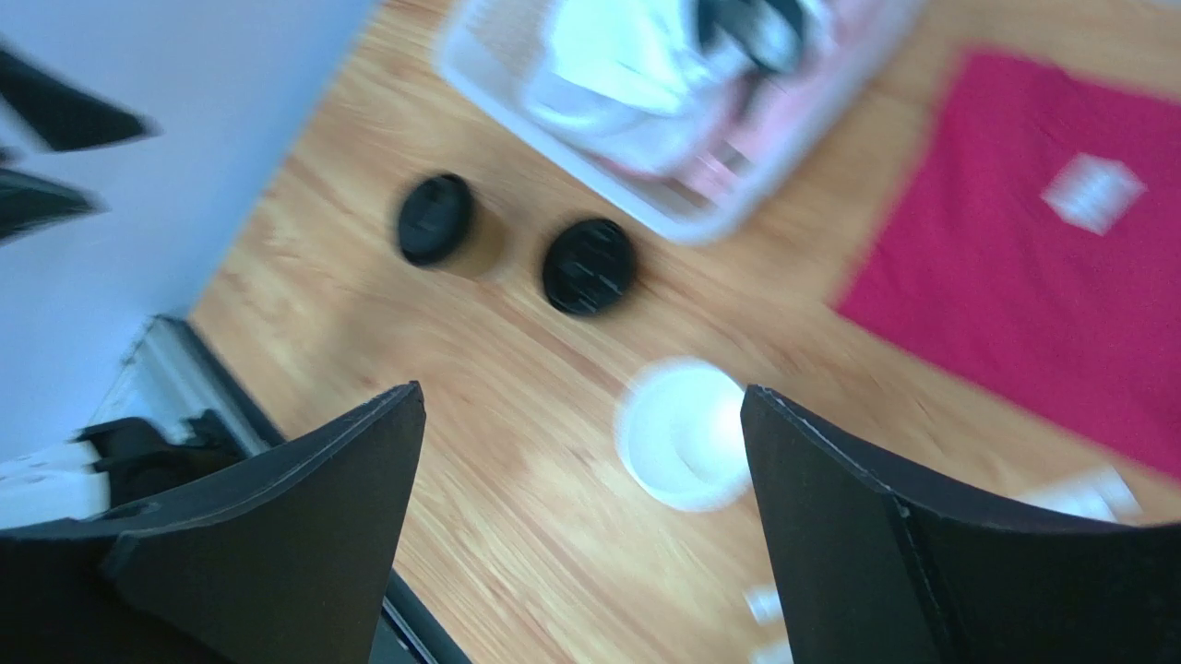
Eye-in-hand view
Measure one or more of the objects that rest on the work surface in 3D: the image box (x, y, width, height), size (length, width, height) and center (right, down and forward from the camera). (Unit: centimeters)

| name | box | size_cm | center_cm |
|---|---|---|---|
| black round lid | [542, 219, 95, 97] | [8.6, 7.7, 3.0] | [0.2, -5.4, 53.3] |

